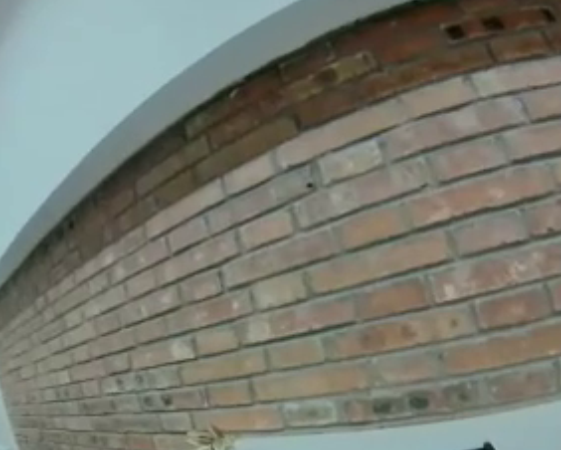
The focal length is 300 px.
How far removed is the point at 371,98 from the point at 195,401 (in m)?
0.69

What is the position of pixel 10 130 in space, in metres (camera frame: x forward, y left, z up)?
(0.860, 0.904, 0.398)

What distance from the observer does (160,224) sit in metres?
0.68

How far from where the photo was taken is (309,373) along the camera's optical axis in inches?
18.85

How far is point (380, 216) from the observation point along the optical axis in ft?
1.59

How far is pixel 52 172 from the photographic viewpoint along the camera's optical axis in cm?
67.4

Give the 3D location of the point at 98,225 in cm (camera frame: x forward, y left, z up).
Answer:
(78.2, 50.6, 2.2)

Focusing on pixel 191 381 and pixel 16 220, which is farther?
pixel 16 220

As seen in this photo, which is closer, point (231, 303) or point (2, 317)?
point (231, 303)

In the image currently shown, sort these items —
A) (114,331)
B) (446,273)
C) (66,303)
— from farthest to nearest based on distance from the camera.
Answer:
(66,303) > (114,331) > (446,273)

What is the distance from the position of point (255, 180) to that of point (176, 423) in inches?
22.84

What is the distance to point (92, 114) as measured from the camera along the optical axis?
2.033 ft

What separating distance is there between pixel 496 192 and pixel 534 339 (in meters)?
0.23

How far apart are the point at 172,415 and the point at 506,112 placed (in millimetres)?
898

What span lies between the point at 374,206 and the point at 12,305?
148.3 cm

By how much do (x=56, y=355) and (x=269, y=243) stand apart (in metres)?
0.91

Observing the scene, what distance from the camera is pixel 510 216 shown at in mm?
405

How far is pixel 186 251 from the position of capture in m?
0.63

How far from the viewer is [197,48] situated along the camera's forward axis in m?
0.51

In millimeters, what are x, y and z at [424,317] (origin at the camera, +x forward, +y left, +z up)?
(426, -225, -131)

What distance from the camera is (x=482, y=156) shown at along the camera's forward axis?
43.7 cm

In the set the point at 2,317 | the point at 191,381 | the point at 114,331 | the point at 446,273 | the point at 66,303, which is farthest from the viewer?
the point at 2,317

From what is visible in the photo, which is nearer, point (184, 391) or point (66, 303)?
point (184, 391)
